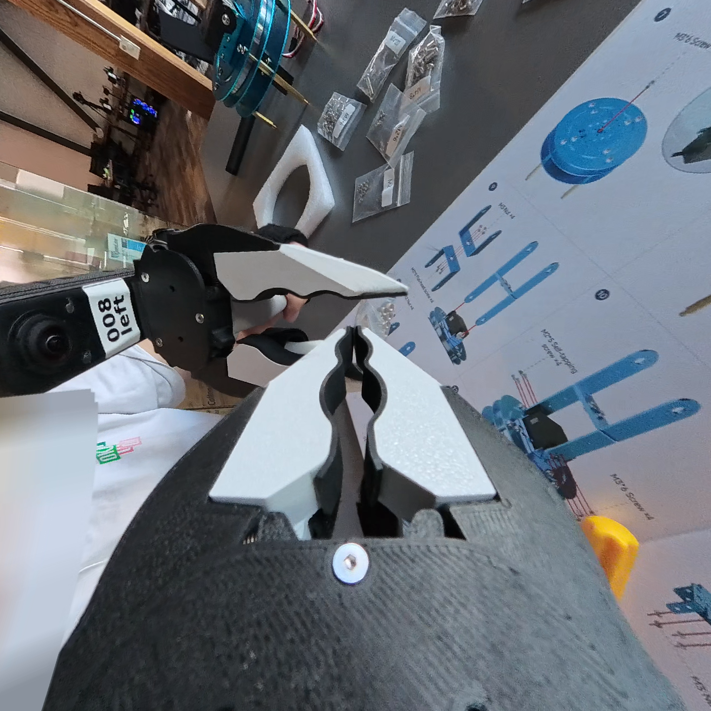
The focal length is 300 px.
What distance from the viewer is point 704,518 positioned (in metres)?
0.116

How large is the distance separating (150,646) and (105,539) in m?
0.286

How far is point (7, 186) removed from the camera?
2.670 meters

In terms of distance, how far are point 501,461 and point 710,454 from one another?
10.6 cm

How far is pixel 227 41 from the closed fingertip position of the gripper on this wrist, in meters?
0.364

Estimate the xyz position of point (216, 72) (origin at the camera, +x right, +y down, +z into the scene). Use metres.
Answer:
(-0.162, -0.328, 0.347)

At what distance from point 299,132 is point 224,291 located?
263mm

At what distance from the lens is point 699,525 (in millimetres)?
117

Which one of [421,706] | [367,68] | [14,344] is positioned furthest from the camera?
[367,68]

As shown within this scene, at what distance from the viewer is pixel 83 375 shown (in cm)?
31.1

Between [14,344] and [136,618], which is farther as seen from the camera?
[14,344]

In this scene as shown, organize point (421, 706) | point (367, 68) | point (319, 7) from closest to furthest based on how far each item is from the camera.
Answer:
point (421, 706)
point (367, 68)
point (319, 7)

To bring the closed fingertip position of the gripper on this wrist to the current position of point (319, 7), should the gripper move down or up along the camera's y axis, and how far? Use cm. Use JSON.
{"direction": "up", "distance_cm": 38.9}

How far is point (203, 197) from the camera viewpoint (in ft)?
13.702

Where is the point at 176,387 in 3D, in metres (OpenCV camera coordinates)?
(-0.222, 0.040, 0.371)

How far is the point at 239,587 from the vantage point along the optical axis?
0.047 m

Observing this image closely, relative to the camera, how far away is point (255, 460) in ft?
0.237

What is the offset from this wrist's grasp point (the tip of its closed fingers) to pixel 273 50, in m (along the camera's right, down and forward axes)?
(-0.081, -0.294, 0.147)

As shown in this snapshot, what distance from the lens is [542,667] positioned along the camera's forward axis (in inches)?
1.57

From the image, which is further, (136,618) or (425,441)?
(425,441)

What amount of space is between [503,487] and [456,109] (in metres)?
0.253

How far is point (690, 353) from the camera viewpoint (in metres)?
0.116

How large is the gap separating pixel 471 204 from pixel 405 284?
0.221 feet

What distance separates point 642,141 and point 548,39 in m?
0.093

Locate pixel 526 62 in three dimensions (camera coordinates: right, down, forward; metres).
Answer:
(0.104, -0.177, 0.180)

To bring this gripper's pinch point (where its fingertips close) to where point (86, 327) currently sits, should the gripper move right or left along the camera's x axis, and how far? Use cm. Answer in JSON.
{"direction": "left", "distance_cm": 13.4}

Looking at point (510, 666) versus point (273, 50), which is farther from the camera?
point (273, 50)
